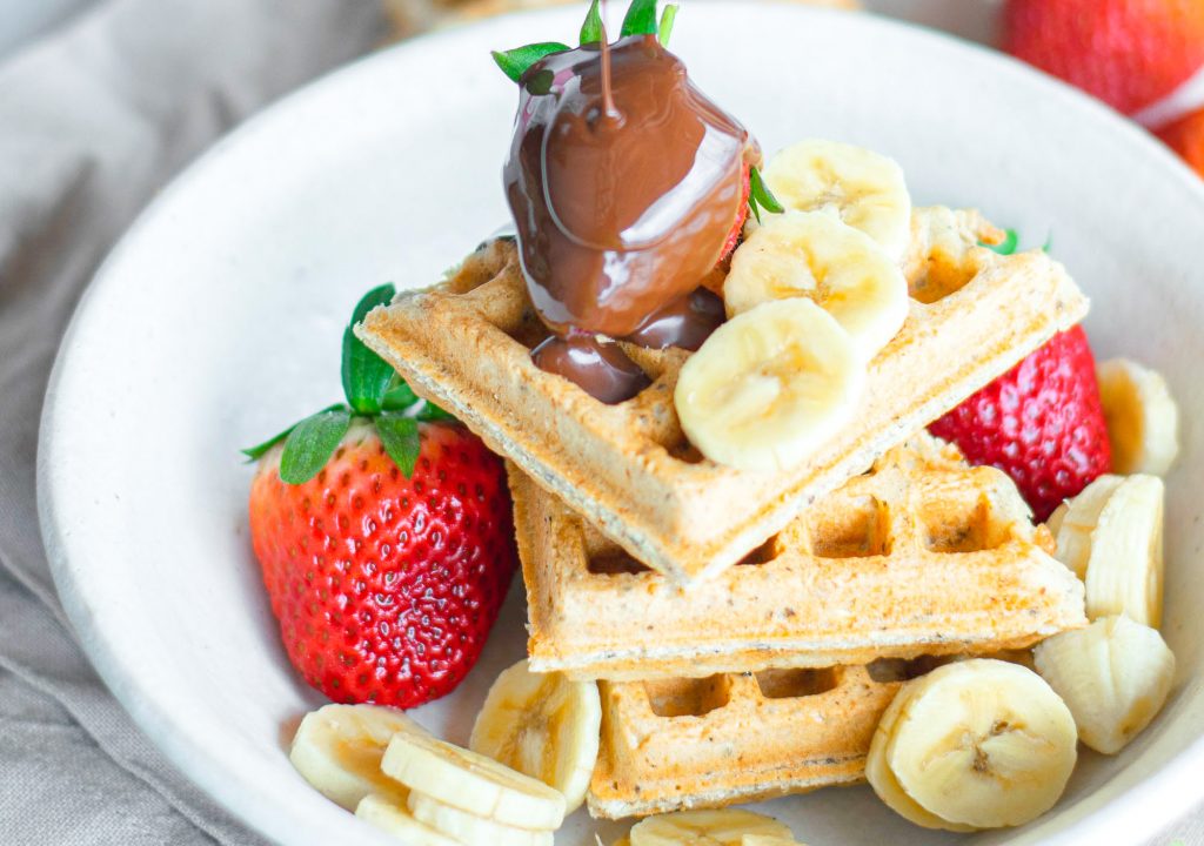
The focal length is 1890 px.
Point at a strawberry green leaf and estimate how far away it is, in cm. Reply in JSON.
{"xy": [363, 360], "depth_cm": 31.1}
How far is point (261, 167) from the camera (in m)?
0.36
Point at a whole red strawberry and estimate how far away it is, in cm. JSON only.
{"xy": [383, 541], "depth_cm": 29.9}
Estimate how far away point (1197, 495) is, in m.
0.32
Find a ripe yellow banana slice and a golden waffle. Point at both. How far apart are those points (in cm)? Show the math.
Ripe yellow banana slice: pixel (981, 745), depth ~ 27.8 cm
Golden waffle: pixel (647, 432), depth ~ 26.5 cm
Offset across the image ~ 6.8 cm
Depth offset = 27.8 - 26.5 = 1.3 cm
Total distance = sqrt(offset across the image**2 + depth offset**2) = sqrt(6.8**2 + 1.3**2) = 6.9 cm
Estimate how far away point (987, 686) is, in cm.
27.8
